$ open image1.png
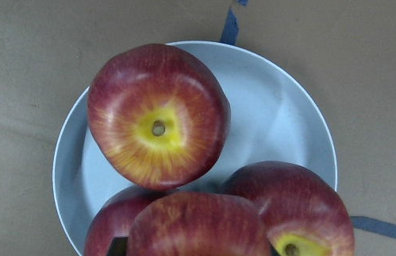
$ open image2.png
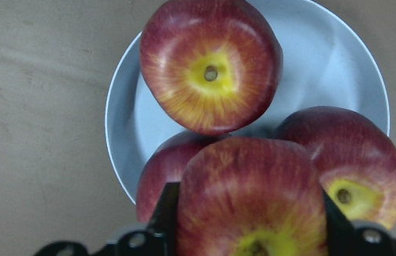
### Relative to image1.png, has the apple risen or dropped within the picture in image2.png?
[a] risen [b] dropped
a

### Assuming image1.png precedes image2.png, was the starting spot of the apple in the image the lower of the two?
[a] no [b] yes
b

